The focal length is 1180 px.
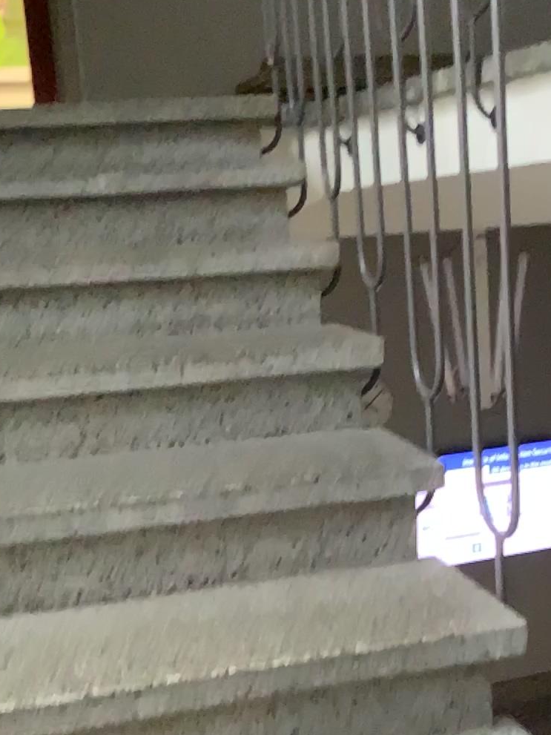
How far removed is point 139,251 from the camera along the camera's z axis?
7.95 ft

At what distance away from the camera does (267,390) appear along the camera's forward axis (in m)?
2.12

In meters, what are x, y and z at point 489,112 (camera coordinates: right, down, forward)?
(0.41, -0.49, 2.31)

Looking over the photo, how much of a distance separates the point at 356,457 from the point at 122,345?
0.53 meters

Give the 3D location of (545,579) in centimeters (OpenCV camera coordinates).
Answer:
(36, 28, 154)

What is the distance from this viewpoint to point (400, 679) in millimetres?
1525

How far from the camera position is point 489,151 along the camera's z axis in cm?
255

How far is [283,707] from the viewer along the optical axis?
1.50 metres

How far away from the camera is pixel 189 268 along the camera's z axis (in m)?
2.37

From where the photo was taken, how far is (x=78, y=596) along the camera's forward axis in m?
1.71

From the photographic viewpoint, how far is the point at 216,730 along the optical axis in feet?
4.88

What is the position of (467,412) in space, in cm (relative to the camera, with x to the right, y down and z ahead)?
(28, 7, 174)

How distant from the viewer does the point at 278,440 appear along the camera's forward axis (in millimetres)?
1813
